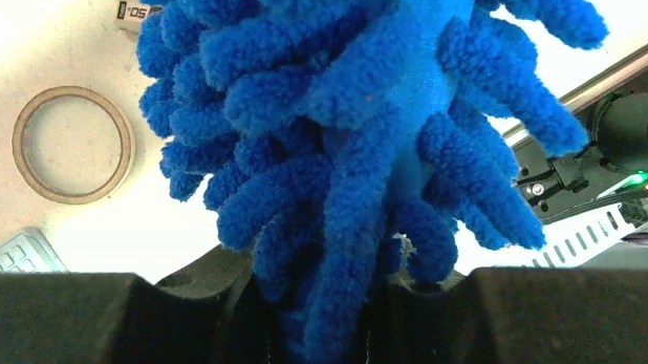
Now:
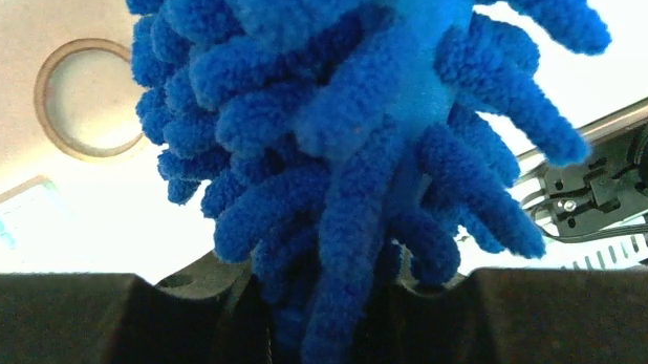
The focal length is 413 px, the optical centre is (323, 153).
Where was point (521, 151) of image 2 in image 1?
hidden
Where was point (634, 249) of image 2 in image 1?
[613, 226]
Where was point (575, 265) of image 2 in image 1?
[557, 250]
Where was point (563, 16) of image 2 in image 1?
moved
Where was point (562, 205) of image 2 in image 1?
[531, 190]
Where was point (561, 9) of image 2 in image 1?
moved
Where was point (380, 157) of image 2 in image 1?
moved
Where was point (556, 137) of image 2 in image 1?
moved
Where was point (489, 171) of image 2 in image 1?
moved
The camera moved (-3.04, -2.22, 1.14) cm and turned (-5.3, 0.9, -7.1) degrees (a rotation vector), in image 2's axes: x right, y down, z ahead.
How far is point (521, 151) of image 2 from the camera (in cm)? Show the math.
In image 1: hidden, so can't triangulate
Depth by eye ≈ 33.2 cm
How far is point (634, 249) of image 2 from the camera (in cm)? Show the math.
In image 1: (613, 226)
Lens distortion: small
Without the rotation = (613, 226) rotated by (5.3, -0.9, 7.1) degrees = (590, 220)
Disparity in x = 590 - 634 = -44 px
Pixels from centre = 590 - 323 = 267 px
Depth = (focal length × move right - pixels from centre × move ahead) / disparity = (413 × (-3.04) - 267 × 1.14) / (-44) = (-1255.52 - 304.38) / (-44) = -1559.9 / (-44) = 35.5 cm
